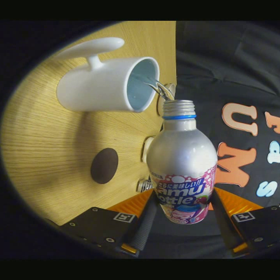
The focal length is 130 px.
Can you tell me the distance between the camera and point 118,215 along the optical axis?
0.080 metres

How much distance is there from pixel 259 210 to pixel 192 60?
882mm

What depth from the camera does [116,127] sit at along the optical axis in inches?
11.40

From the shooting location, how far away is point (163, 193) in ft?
0.350

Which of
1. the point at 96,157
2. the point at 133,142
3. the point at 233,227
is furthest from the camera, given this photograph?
the point at 133,142

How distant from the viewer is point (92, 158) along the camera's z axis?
0.758 feet

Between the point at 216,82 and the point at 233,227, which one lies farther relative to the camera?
the point at 216,82

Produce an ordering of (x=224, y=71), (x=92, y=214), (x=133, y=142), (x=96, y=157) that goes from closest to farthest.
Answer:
(x=92, y=214), (x=96, y=157), (x=133, y=142), (x=224, y=71)

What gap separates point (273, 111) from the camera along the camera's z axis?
1.700 ft

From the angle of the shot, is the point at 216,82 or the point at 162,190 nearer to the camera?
the point at 162,190

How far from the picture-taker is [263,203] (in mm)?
494

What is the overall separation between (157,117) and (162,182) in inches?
19.28

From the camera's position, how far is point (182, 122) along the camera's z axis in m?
0.094

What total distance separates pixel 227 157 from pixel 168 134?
762 mm

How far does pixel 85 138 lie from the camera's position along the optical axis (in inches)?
8.10

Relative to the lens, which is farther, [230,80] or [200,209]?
[230,80]

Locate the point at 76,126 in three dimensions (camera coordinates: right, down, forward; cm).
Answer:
(-10.1, -2.3, 17.8)

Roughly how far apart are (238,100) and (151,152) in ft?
2.885

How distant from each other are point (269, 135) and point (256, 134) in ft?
0.392

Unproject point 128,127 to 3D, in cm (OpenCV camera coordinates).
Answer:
(-3.2, -3.7, 34.3)

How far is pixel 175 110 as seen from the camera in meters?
0.094

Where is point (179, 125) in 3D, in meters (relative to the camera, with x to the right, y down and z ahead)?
(0.030, -0.013, 0.095)

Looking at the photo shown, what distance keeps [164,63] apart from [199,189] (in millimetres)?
502
